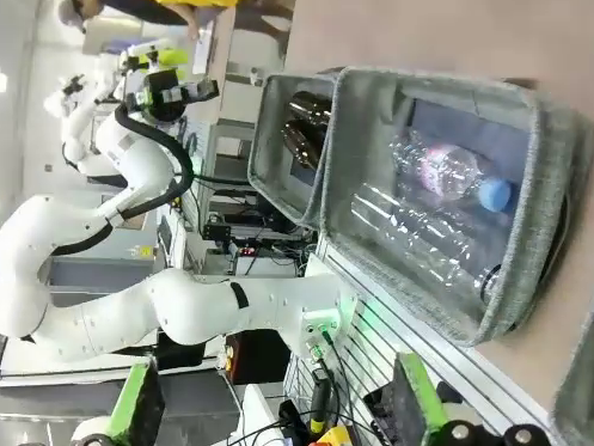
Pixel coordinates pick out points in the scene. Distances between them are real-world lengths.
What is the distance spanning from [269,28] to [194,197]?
106.5cm

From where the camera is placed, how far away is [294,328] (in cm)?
91.2

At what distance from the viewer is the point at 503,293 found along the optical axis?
1.035 ft

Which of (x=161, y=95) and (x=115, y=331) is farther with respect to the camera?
(x=115, y=331)

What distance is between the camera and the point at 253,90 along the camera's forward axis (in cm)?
262.4

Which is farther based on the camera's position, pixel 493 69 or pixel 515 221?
pixel 493 69

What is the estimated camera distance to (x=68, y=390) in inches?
122.10

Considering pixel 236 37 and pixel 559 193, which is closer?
pixel 559 193

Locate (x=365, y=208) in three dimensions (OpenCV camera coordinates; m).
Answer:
(0.085, -0.018, 0.538)

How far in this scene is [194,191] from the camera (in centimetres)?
229.0

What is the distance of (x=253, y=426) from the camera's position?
3.423ft

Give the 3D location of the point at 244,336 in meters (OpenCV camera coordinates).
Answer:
(-0.270, 0.589, 2.190)

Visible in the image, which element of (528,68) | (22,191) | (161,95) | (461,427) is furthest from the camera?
(22,191)

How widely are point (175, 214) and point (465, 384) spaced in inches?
84.38

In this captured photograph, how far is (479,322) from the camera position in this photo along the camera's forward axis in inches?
14.44

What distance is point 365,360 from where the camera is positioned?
2.739 ft

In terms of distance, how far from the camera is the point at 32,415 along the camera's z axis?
2.73 meters

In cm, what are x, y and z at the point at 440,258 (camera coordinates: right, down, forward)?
(14.9, 3.5, 43.3)

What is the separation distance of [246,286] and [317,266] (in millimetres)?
209

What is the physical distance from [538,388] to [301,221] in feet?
1.32

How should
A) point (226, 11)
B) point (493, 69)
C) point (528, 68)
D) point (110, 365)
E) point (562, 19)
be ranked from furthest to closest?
point (110, 365), point (226, 11), point (493, 69), point (528, 68), point (562, 19)

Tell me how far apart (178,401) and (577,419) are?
3549 millimetres

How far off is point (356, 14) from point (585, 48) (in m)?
0.43
